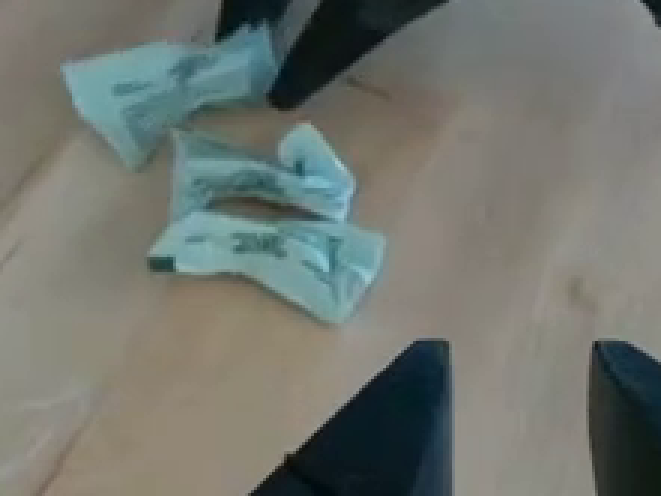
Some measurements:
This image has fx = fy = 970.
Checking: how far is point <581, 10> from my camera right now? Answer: ~30.7 centimetres
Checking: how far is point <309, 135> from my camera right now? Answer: ~26.4 centimetres
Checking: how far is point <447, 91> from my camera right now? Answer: ~28.9 centimetres
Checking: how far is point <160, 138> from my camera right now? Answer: ~27.6 centimetres
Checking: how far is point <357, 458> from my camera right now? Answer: ~7.7 centimetres
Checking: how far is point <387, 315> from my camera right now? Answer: ~25.5 centimetres
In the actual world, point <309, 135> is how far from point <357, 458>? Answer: ~19.3 centimetres
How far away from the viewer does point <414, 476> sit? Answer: ~7.3 centimetres
